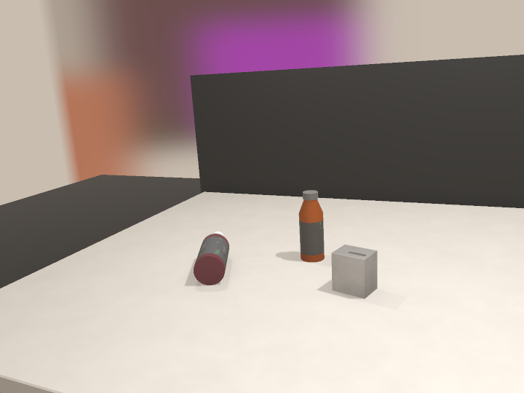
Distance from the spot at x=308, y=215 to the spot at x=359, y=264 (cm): 18.0
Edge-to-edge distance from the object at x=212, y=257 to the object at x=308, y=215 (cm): 14.5
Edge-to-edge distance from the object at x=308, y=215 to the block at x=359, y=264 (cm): 10.3
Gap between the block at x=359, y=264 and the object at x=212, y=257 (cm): 19.4
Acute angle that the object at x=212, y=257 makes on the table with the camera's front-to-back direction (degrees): 1
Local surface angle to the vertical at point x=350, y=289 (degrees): 0
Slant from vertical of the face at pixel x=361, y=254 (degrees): 89
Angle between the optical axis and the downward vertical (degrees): 76
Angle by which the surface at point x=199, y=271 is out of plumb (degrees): 0
